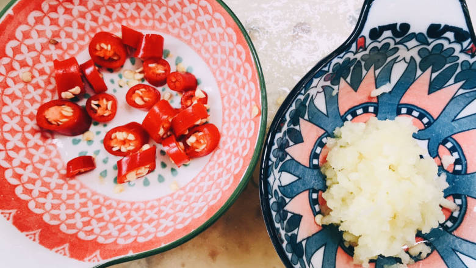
<question>From this photo, how wide is the red chili segment @ (63,117)? Use centimetres. Answer in JSON.</question>
<answer>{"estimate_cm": 1.2}</answer>
<question>I'm curious how long the red chili segment @ (63,117) is. Use centimetres. Answer in JSON.</question>
<answer>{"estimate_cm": 1.9}</answer>
